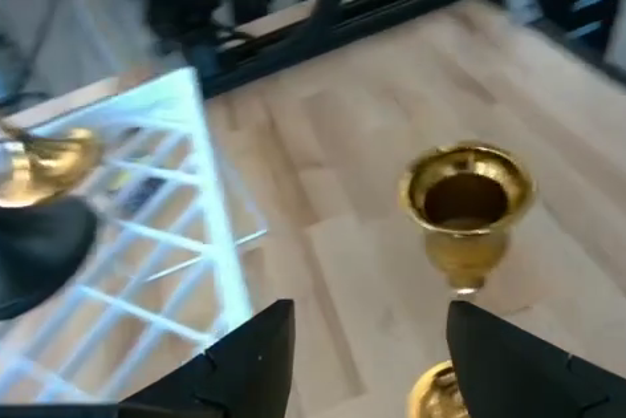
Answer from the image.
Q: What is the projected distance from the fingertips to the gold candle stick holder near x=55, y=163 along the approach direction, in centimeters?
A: about 14.3 centimeters
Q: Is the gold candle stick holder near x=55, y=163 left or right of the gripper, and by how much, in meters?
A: left by 0.167 meters
